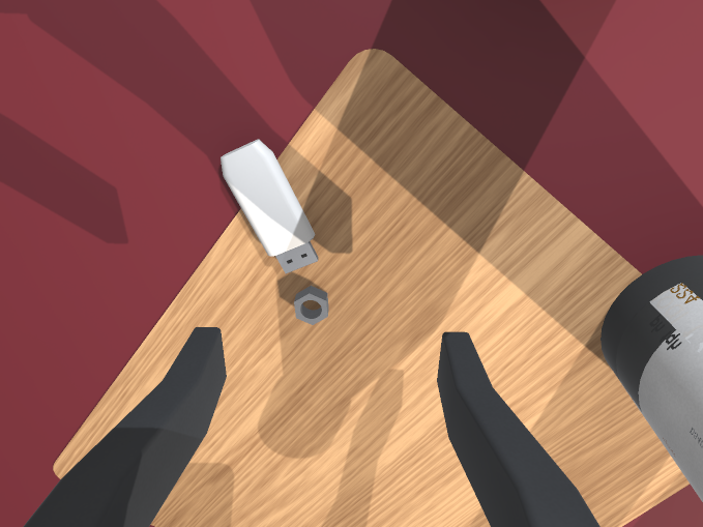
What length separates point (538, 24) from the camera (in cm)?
16.3

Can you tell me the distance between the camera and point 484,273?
0.664 ft

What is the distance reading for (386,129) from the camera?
0.179 meters

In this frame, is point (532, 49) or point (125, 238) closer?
point (532, 49)

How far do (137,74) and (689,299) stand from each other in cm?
20.4

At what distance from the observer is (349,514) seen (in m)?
0.265

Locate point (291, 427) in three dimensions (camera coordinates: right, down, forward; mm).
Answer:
(-28, 77, 240)

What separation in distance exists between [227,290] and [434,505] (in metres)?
0.155

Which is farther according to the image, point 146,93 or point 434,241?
point 434,241

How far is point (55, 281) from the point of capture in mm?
209

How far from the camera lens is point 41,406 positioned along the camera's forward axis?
239mm

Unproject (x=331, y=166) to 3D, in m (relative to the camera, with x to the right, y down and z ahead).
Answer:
(-0.007, -0.035, 0.185)

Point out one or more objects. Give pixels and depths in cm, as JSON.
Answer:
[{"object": "plug", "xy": [269, 204], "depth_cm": 18.4}, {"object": "nut", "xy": [312, 314], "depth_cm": 20.9}]

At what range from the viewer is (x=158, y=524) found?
0.273 m

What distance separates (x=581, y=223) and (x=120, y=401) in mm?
212

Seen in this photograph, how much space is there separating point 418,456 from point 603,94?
0.174m

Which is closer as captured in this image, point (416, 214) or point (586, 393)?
point (416, 214)

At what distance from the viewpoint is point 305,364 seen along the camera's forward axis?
0.224 m
